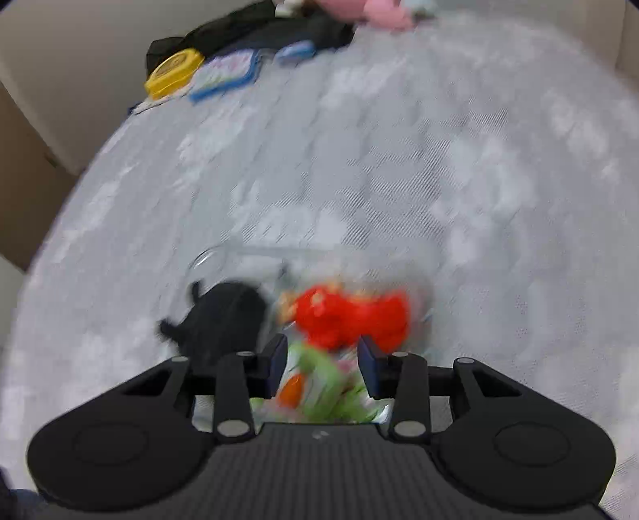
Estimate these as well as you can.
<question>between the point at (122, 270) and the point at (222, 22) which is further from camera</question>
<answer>The point at (222, 22)</answer>
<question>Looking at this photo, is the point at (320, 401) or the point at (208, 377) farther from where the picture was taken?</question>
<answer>The point at (320, 401)</answer>
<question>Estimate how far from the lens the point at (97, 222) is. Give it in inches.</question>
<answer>Around 15.6 inches</answer>
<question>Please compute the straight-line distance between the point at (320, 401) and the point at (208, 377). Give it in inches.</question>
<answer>Around 4.3 inches</answer>
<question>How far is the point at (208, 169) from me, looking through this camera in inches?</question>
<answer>Around 15.0 inches</answer>
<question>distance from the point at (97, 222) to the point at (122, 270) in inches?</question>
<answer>Around 6.3 inches</answer>
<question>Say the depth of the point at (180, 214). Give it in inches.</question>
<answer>Around 13.6 inches</answer>
